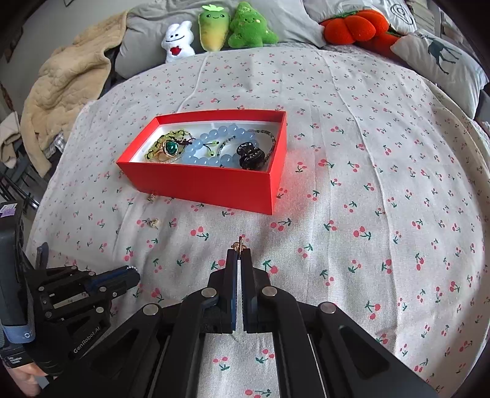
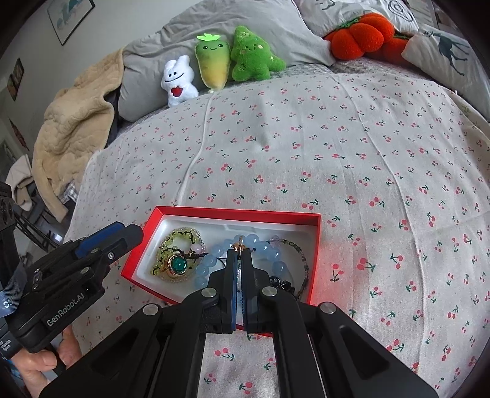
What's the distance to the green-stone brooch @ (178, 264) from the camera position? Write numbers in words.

sixteen centimetres

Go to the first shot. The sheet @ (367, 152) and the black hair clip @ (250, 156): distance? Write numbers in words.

sixteen centimetres

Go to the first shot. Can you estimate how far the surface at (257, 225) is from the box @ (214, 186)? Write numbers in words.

five centimetres

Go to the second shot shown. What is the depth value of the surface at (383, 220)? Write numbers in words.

sixteen centimetres

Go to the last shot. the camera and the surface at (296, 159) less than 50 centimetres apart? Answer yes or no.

yes

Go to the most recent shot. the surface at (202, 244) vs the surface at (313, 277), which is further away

the surface at (202, 244)

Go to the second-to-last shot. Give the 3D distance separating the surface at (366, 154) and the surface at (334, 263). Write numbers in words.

fifteen centimetres

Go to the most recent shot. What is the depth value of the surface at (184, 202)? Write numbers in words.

twenty-seven centimetres

